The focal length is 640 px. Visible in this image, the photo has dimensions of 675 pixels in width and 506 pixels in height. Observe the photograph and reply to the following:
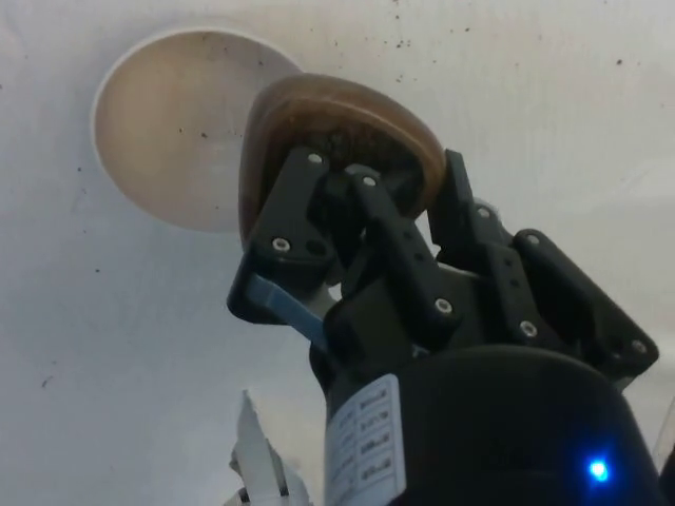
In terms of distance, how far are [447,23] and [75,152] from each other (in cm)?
22.6

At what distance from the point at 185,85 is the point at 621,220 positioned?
31.8cm

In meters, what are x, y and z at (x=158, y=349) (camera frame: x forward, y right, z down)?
(0.495, -0.139, 0.065)

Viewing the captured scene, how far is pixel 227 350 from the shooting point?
0.51 m

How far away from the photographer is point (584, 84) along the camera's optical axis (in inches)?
15.46

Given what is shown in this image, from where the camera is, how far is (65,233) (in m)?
0.42

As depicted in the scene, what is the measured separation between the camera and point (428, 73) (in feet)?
1.23

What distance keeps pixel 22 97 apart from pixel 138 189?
0.278 feet

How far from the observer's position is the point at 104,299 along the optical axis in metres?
0.46

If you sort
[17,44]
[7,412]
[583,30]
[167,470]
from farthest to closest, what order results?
[167,470], [7,412], [583,30], [17,44]

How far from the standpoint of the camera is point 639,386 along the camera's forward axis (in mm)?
607

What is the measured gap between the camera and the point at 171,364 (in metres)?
0.51

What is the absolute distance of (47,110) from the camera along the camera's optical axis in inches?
14.22

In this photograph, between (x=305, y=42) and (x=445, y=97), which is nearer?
(x=305, y=42)

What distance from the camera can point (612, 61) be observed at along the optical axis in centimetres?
38.5

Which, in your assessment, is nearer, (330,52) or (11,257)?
(330,52)

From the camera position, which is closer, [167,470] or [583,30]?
[583,30]

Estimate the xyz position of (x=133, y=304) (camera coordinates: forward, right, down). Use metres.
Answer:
(0.462, -0.148, 0.028)

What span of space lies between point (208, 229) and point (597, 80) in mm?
249

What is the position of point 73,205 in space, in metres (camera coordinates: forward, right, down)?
(0.403, -0.166, -0.037)

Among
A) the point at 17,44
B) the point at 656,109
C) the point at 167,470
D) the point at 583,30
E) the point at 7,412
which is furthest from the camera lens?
the point at 167,470

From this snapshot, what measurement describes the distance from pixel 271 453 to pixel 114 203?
0.967 feet
